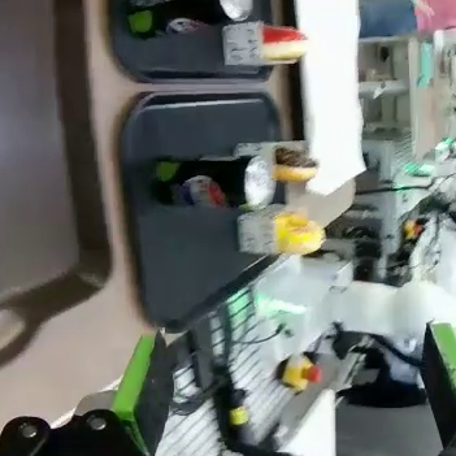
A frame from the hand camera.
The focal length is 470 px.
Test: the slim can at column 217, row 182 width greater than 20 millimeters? yes
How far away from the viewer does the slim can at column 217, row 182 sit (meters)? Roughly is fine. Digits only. 0.47
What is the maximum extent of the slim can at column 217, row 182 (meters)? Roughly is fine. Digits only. 0.13
